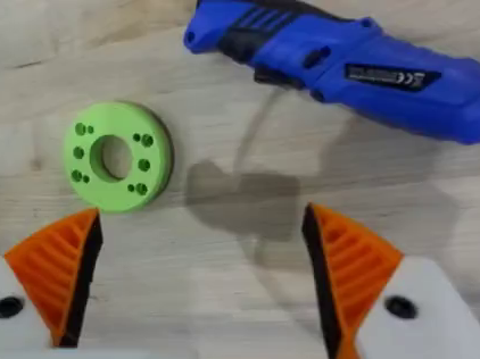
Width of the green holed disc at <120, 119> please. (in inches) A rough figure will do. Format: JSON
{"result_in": 4}

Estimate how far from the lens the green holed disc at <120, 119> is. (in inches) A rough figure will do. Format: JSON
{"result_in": 13}

